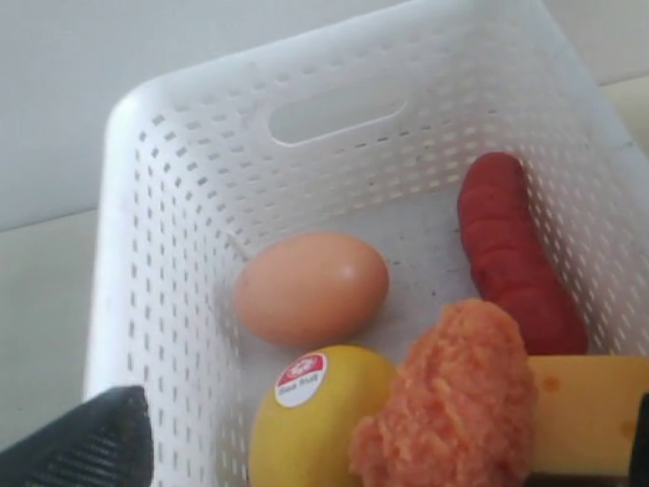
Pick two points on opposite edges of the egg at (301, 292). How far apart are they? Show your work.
Real size ≈ 5.8 cm
Opposite edges: (234, 306), (388, 275)
Apparent size = √((388 - 234)² + (306 - 275)²) = 157 px
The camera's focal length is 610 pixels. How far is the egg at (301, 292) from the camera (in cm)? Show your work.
Distance = focal length · real size / apparent size = 610 · 5.8 / 157 = 22.5 cm
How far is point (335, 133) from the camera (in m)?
0.24
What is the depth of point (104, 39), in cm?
24.0
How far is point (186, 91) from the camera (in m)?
0.21
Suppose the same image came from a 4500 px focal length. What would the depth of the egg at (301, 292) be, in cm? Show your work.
Distance = focal length · real size / apparent size = 4500 · 5.8 / 157 = 166.2 cm
